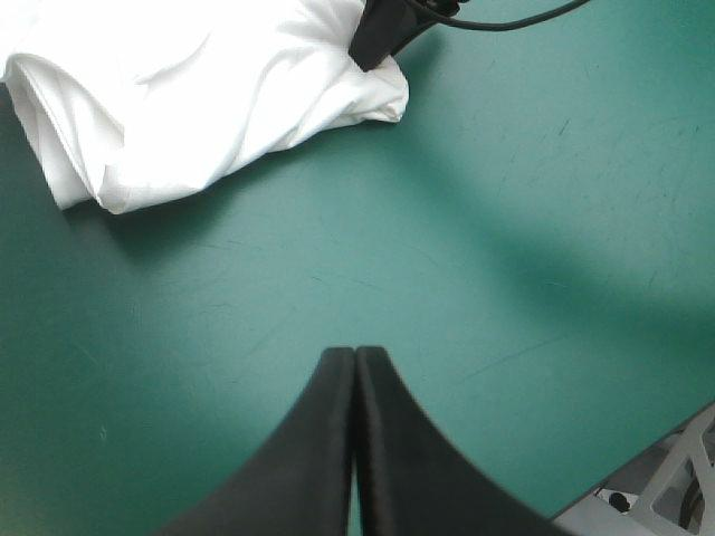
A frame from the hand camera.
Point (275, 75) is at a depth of 40.5 cm.
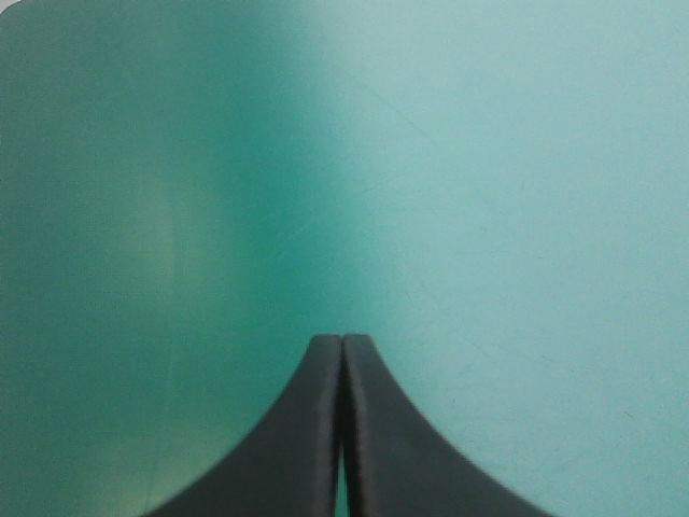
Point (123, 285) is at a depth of 44.0 cm.
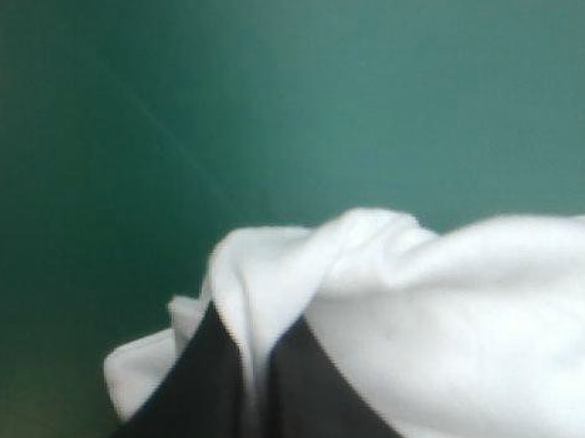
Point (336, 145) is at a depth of 17.9 cm.
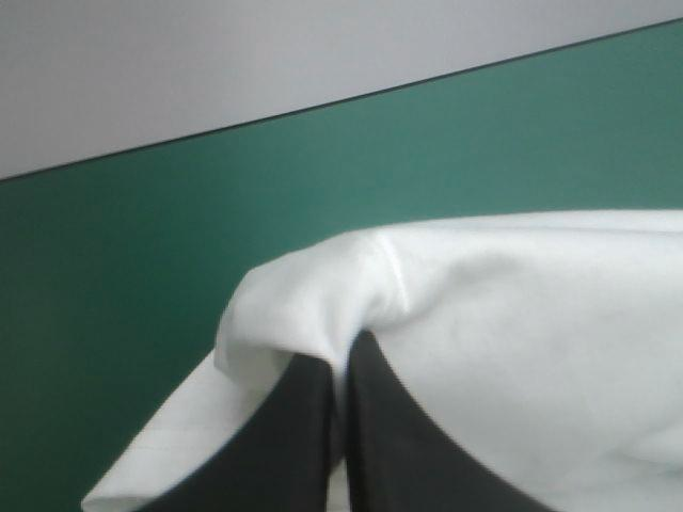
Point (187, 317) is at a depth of 21.3 cm.
